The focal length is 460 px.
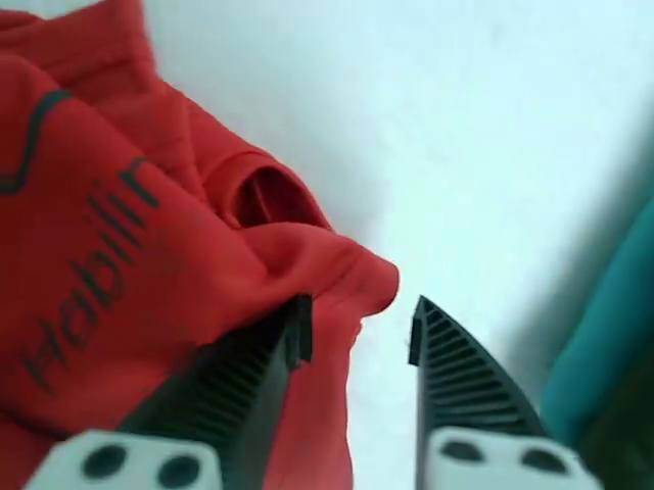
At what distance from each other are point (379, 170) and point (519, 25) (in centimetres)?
5.5

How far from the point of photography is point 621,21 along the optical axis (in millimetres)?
127

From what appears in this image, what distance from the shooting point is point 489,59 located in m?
0.130

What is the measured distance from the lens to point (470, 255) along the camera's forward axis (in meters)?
0.146

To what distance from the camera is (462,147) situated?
0.136 metres

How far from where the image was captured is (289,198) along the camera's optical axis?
0.418 feet

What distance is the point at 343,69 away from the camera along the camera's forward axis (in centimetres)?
13.0

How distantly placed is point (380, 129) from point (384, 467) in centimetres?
12.0

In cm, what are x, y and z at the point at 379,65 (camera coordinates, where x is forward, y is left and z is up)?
(13.0, -1.2, 5.1)

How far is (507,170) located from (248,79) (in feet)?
0.263

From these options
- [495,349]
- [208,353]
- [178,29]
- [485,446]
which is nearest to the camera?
[485,446]

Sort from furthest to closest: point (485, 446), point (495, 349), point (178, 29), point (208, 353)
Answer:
point (495, 349), point (178, 29), point (208, 353), point (485, 446)

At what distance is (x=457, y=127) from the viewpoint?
0.442 feet

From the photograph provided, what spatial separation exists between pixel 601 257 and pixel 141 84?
0.143 metres

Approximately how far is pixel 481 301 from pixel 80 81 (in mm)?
131

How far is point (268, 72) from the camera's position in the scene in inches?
5.12

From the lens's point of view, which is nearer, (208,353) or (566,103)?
(208,353)

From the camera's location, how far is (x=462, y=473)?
70mm

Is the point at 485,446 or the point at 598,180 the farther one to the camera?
the point at 598,180

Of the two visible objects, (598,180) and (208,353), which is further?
(598,180)

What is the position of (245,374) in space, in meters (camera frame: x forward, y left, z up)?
(0.098, 0.019, -0.027)

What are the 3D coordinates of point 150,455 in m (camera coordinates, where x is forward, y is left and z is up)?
(0.071, 0.029, -0.032)

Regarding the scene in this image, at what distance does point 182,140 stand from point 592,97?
11.4cm
